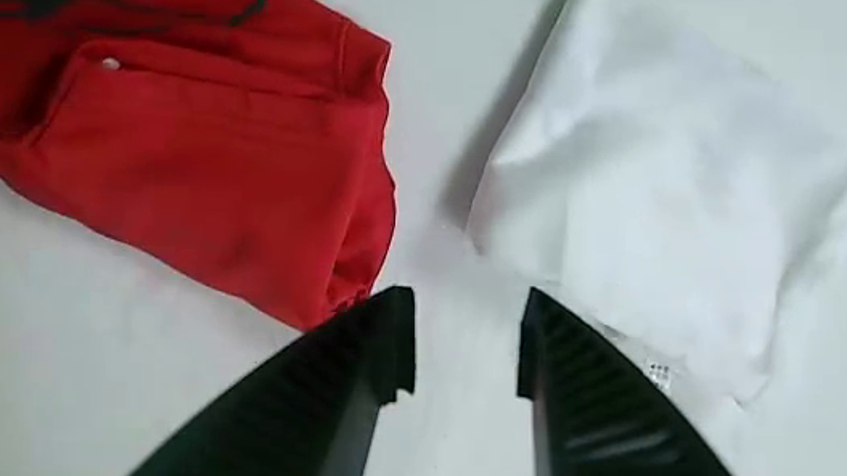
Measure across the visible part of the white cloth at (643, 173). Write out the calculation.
True size ≈ 15.1 cm
Opposite edges: (522, 101), (806, 271)
Apparent size = sqrt((806 - 522)^2 + (271 - 101)^2) = 331 px
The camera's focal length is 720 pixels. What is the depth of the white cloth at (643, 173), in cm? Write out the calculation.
Depth = focal length * true size / apparent size = 720 * 15.1 / 331 = 32.8 cm
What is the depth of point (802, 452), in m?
0.35
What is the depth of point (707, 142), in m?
0.32
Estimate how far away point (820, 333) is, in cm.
34.8
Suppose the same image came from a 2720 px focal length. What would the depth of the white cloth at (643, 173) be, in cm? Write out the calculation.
Depth = focal length * true size / apparent size = 2720 * 15.1 / 331 = 124.1 cm
